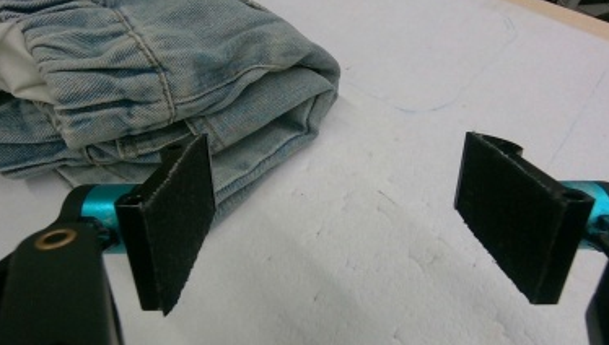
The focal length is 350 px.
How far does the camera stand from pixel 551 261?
0.252ft

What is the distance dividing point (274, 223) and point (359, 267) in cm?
4.9

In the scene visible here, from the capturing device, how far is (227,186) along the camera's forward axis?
181mm

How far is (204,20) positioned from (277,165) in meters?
0.085

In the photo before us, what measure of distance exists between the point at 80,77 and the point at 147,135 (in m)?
0.041

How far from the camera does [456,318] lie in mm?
156

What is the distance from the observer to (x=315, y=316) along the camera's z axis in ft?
0.513

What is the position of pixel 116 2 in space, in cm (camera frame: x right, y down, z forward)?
(-10.0, -9.1, 18.8)

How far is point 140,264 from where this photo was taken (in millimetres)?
76

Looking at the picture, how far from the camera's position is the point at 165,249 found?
0.081 meters

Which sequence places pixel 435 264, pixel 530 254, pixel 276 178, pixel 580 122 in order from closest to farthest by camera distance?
1. pixel 530 254
2. pixel 435 264
3. pixel 276 178
4. pixel 580 122

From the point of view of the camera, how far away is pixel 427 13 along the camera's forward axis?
1.043 ft

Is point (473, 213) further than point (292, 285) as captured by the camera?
No

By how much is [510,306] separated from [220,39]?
0.185m

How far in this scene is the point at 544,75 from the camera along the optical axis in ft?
0.869

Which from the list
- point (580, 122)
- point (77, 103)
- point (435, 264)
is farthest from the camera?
point (580, 122)

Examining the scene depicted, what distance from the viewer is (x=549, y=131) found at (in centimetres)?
22.9

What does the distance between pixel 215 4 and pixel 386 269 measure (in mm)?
157

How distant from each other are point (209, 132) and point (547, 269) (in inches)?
6.01

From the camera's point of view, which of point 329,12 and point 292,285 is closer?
point 292,285

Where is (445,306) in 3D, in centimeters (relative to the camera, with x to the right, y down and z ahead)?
(6.4, 6.1, 15.9)

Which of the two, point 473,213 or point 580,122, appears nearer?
point 473,213

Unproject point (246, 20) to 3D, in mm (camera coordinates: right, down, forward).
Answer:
(-29, -78, 181)
